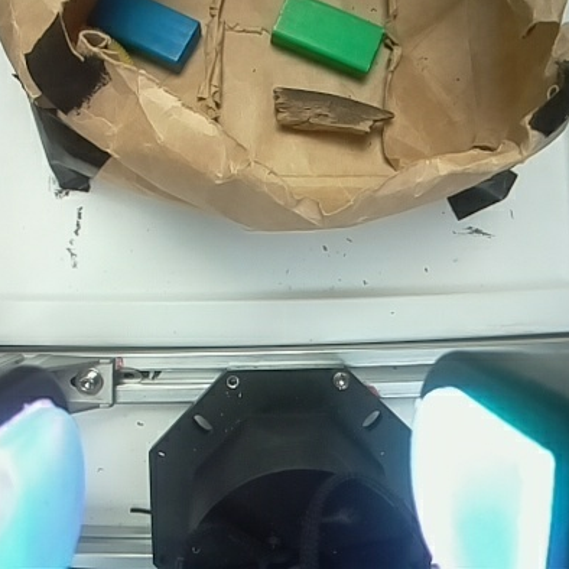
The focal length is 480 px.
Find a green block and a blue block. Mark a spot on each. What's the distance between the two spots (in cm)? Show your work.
Green block: pixel (312, 28), depth ≈ 27.4 cm
Blue block: pixel (149, 28), depth ≈ 27.4 cm
Gap in the image plane ≈ 9.5 cm
Depth gap = 27.4 − 27.4 = 0.0 cm
Total distance = √(gap in the image plane² + depth gap²) = √(9.5² + 0.0²) = 9.5 cm
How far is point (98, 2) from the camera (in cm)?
27.7
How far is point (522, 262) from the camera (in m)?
0.277
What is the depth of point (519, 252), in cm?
27.8
